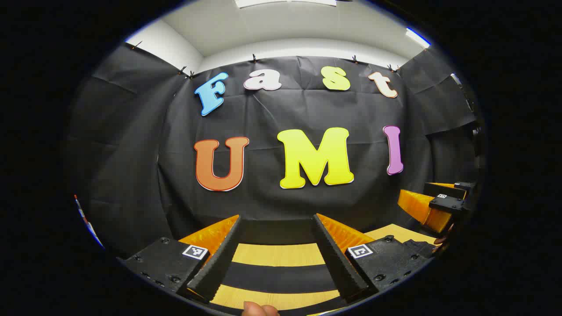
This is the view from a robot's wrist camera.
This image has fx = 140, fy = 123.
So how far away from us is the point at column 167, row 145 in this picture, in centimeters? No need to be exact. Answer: It's about 66 centimeters away.
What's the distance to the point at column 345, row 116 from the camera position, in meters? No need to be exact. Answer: The camera is 0.68 meters from the point at column 345, row 116.
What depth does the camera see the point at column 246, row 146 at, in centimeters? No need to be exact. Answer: 67 centimeters, roughly.
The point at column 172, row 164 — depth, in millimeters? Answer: Maybe 652 millimeters.
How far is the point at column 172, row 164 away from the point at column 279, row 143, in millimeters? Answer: approx 643 millimeters
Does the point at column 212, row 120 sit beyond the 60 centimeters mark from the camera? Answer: yes
